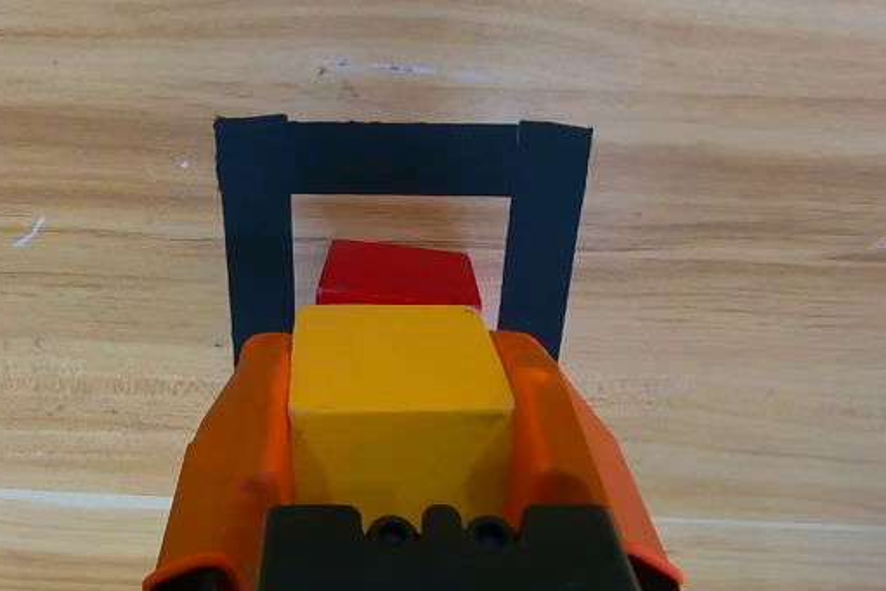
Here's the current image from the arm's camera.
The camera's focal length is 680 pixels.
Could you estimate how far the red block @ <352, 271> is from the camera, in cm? I'd estimate 17.5 centimeters.
